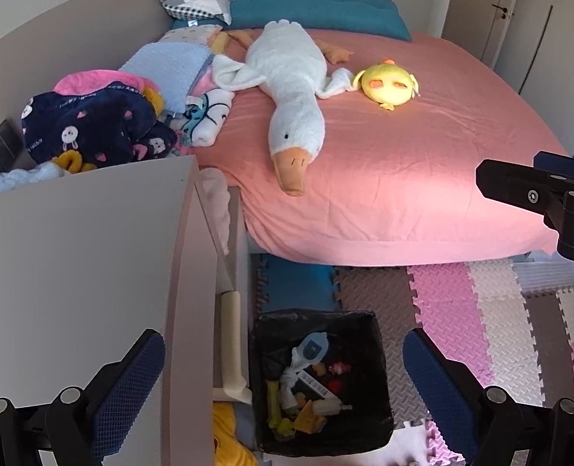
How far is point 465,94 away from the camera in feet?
3.39

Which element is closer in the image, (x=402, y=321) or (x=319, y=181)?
(x=319, y=181)

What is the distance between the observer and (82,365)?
17.0 centimetres

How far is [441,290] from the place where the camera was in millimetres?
1002

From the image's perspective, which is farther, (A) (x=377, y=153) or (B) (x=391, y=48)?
(B) (x=391, y=48)

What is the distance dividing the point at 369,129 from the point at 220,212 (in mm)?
498

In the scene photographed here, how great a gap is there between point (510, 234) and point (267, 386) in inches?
40.38

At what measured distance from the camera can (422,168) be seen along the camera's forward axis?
0.74 m

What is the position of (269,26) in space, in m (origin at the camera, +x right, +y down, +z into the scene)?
(-0.068, -0.812, 0.949)

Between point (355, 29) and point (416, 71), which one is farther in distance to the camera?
point (355, 29)

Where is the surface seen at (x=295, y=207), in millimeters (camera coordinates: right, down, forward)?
(22, -66, 767)

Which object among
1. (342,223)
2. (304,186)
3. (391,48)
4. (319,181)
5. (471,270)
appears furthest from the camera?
(391,48)

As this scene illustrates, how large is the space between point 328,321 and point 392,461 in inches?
20.75

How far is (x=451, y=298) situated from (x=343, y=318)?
53.4 cm

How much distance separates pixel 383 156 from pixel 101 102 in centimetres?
67.6

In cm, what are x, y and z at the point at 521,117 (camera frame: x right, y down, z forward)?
(108.7, -57.0, 97.6)

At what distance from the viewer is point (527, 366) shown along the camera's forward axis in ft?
2.61

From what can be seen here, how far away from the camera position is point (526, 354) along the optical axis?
82.6 cm

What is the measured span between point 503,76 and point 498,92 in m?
1.14

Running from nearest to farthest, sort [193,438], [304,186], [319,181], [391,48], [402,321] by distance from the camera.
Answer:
[193,438] < [304,186] < [319,181] < [402,321] < [391,48]

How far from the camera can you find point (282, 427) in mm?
713

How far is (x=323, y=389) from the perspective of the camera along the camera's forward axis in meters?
0.78

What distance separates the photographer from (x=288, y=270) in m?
1.06
